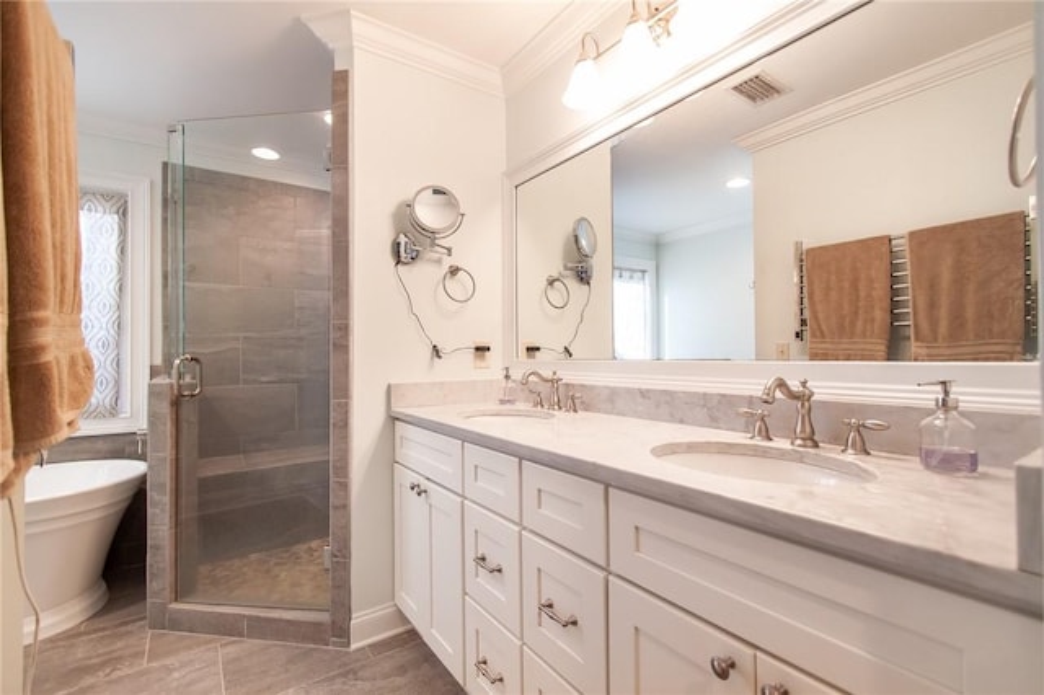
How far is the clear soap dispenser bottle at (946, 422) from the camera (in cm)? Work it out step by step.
Edge pixels: (947, 379), (949, 474)
Physical span ≈ 16.9 cm
Span in pixels = √((949 − 947)² + (474 − 379)²) = 95 px
Focal length ≈ 450 px
Distance from the camera = focal length × physical span / span in pixels = 450 × 16.9 / 95 = 80.1 cm
